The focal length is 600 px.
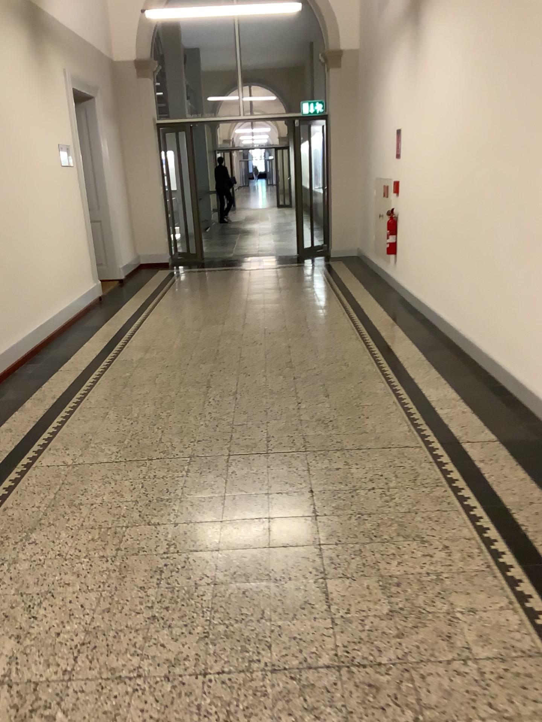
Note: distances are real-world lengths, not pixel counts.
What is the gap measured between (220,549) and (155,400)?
1.73 metres

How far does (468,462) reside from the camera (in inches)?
115

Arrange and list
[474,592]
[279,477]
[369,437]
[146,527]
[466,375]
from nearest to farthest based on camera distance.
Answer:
[474,592] → [146,527] → [279,477] → [369,437] → [466,375]

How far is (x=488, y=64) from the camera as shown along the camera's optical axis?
392 cm

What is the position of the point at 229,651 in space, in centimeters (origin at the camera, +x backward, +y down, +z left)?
(-186, 90, 13)

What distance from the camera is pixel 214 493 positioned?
2.76 m

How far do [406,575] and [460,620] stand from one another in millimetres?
260

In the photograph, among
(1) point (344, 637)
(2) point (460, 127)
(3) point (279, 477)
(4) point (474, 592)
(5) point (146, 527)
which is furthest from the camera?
(2) point (460, 127)

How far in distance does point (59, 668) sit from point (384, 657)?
979 mm

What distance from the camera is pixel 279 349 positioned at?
4.86 metres

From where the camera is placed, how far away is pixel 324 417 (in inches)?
140

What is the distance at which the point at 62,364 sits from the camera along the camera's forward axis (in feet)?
15.7

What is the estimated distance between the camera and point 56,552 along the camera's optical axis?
2.39 m

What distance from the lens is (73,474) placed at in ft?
9.88

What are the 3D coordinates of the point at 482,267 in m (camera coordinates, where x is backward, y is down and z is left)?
(-4.18, -0.63, -1.46)

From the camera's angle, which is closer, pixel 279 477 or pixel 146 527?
pixel 146 527

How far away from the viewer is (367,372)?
427 centimetres

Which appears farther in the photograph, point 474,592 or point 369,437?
point 369,437

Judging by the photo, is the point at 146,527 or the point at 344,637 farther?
the point at 146,527

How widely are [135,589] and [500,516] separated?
1460mm

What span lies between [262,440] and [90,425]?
1071 millimetres

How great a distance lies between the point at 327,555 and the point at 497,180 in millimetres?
2742

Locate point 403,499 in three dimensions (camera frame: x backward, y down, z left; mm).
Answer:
(-2643, 616, -577)
